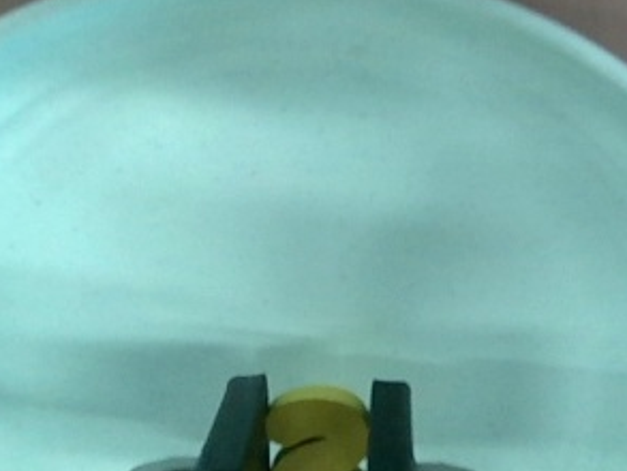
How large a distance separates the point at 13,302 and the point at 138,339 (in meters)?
0.026

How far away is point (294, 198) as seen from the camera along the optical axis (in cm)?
16.0

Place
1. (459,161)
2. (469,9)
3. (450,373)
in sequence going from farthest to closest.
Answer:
(450,373) > (459,161) > (469,9)

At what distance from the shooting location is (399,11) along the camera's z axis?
0.137 meters

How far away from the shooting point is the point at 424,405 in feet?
0.581

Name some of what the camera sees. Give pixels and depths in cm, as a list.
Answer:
- plate [289,172]: 15.8 cm

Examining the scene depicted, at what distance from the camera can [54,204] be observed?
16.4 cm

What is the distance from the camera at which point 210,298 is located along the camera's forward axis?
172 millimetres

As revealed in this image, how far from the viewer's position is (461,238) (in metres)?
0.161

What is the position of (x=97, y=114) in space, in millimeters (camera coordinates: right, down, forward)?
(-40, -23, 155)

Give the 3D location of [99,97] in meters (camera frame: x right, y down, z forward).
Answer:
(-0.039, -0.026, 0.153)

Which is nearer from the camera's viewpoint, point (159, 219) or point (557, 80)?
point (557, 80)

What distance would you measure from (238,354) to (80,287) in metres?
0.035

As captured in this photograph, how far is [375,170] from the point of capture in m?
0.156

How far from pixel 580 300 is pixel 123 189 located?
92mm

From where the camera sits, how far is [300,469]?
0.156 meters

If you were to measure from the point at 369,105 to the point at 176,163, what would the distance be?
3.8cm
